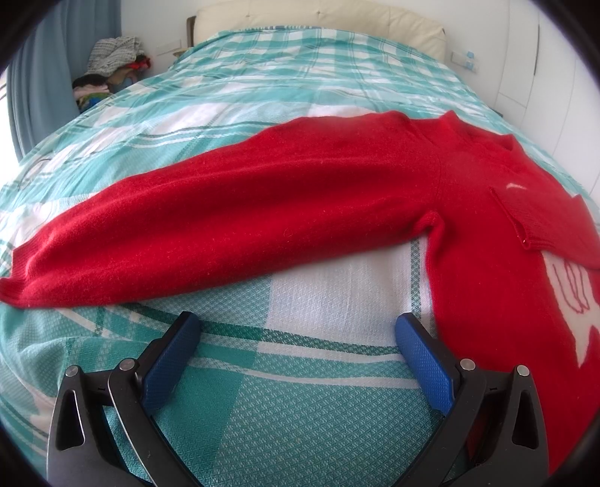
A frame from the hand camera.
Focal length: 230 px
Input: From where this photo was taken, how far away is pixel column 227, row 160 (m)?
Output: 0.140 metres
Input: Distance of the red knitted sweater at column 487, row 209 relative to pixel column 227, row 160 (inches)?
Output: 7.4 inches
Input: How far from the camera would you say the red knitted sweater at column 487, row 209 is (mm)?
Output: 124 millimetres
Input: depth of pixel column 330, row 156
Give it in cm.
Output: 14.3 centimetres
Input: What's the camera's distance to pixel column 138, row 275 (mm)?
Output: 88 millimetres
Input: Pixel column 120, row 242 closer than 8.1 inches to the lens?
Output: Yes
